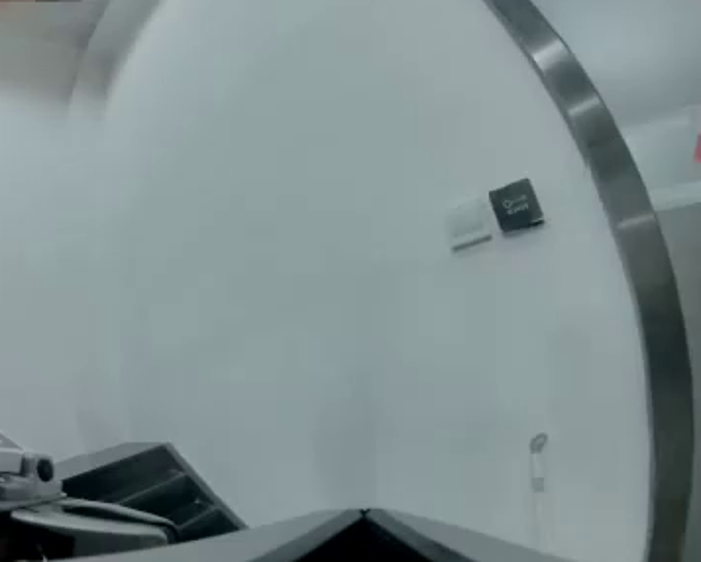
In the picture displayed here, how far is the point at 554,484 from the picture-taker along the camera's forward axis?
1.363ft

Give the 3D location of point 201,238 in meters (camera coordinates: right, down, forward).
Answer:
(-0.531, -0.168, 1.047)

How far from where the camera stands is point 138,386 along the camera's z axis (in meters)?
1.359

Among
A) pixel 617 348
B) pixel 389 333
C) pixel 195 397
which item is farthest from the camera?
pixel 195 397

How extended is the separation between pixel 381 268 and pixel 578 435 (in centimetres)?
54.4

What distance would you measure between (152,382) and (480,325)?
1.477 meters

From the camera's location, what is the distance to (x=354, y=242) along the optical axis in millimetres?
735

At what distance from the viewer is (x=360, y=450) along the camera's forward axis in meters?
0.669

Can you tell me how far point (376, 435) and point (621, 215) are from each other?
2.291 feet

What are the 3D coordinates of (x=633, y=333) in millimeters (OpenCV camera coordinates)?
(497, 58, 393)

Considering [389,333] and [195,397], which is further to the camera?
[195,397]

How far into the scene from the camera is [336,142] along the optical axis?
0.793 metres

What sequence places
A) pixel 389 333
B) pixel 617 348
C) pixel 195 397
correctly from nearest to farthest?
pixel 617 348 < pixel 389 333 < pixel 195 397

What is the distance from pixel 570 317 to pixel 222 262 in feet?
3.200

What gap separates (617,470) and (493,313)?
15.87 inches

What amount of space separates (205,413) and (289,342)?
0.571m

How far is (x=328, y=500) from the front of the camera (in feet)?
2.312

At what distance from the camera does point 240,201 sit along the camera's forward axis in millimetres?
951

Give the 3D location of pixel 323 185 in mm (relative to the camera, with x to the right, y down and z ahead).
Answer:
(-72, -250, 798)

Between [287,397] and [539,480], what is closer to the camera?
[539,480]

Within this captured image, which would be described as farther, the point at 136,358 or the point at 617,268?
the point at 136,358

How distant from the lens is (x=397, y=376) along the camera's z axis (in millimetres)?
639

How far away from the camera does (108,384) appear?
4.407 feet
